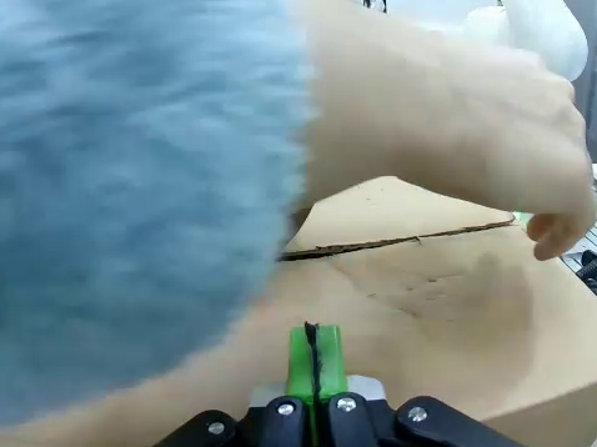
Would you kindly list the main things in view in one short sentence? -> There is a person's arm in a fuzzy blue sleeve, a cardboard box, a green-tipped gripper and a rounded white object.
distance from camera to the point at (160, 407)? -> 14.7 cm, roughly.
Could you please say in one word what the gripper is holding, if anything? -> Nothing
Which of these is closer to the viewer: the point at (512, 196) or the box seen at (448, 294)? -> The point at (512, 196) is closer to the camera.
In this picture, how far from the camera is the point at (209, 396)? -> About 15.4 cm from the camera.
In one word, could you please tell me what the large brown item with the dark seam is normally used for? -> Packaging
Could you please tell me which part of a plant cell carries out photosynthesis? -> The chloroplast
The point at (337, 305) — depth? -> The depth is 20.3 cm.
